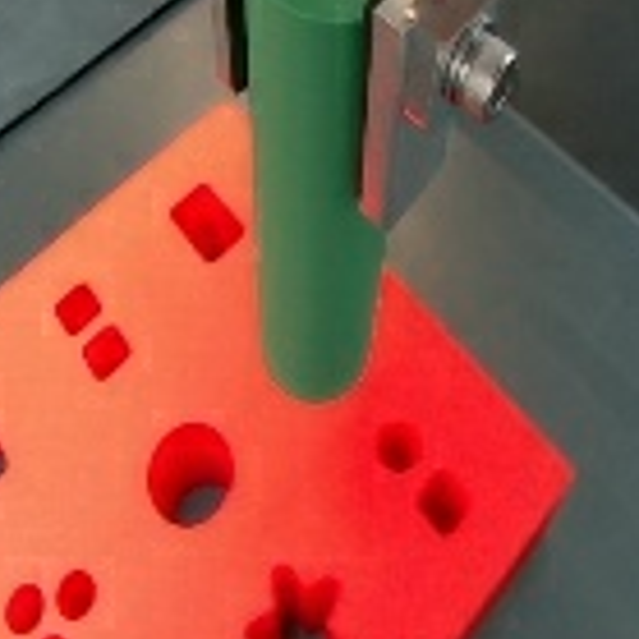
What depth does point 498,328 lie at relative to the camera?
38.5 cm

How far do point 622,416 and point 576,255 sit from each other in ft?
0.244

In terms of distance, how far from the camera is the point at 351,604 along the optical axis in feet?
0.907

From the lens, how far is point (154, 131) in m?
0.445

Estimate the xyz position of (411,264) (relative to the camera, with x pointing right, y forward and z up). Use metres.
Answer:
(0.051, 0.403, 0.023)

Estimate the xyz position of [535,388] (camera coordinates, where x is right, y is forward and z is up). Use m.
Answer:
(0.109, 0.370, -0.026)

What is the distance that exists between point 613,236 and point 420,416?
6.70 inches

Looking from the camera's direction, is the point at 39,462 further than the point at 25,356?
No

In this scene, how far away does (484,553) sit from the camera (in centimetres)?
28.5

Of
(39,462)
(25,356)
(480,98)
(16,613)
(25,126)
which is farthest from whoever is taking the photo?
(25,126)

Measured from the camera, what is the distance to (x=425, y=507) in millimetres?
306

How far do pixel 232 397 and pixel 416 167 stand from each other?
0.658 feet

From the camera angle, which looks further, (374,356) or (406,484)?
(374,356)

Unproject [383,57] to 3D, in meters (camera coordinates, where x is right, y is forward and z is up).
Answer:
(0.010, 0.108, 0.030)

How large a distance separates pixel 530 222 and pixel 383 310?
12.9 centimetres

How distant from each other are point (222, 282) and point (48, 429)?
0.092 metres

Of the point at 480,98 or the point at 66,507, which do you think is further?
the point at 66,507

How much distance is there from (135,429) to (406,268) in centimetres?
16.9

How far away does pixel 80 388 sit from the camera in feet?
1.030

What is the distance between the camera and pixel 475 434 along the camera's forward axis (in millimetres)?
305

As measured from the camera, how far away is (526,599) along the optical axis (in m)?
0.327

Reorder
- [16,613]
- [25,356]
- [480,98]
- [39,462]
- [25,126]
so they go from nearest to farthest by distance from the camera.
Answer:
[480,98] → [16,613] → [39,462] → [25,356] → [25,126]

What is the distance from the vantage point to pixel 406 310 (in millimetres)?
330
